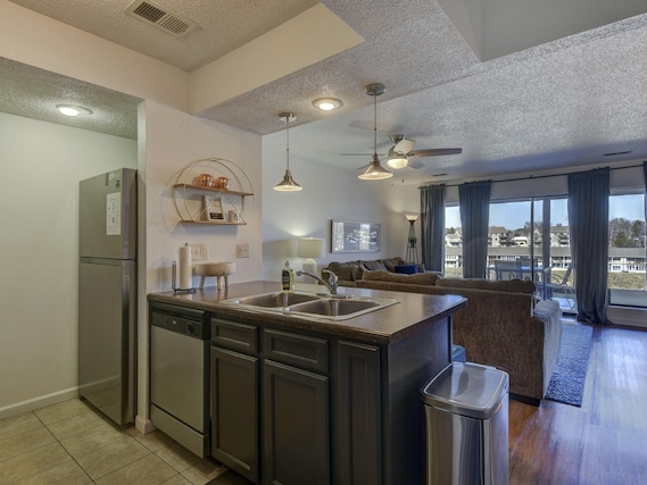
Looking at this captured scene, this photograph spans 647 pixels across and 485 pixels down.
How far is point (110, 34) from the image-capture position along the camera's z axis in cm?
213

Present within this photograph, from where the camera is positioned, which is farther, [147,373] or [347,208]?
[347,208]

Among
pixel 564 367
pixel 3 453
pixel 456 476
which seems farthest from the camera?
pixel 564 367

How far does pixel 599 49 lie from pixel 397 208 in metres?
5.17

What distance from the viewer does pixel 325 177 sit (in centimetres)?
561

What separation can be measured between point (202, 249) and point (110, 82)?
1.21 metres

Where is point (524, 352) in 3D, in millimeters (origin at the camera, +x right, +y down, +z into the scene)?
(1618, 886, 2676)

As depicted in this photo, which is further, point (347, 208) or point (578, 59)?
point (347, 208)

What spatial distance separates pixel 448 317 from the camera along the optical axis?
1.84m

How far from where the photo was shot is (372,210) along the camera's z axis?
6.63 m

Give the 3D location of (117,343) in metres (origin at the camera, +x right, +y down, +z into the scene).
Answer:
(-1.38, 0.68, 2.38)

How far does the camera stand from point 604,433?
87.1 inches

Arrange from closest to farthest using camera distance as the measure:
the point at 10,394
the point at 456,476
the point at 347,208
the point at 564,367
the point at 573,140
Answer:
the point at 456,476, the point at 10,394, the point at 564,367, the point at 573,140, the point at 347,208

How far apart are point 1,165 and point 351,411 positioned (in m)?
3.02

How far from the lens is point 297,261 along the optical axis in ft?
16.5

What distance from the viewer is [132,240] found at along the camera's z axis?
7.72 ft

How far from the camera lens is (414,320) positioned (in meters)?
1.43

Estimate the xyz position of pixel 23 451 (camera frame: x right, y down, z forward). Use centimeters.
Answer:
(-183, 128, 218)

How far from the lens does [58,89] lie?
221cm

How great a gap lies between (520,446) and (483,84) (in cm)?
264

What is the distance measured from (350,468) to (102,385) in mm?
2089

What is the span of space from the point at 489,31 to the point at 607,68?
1410 mm
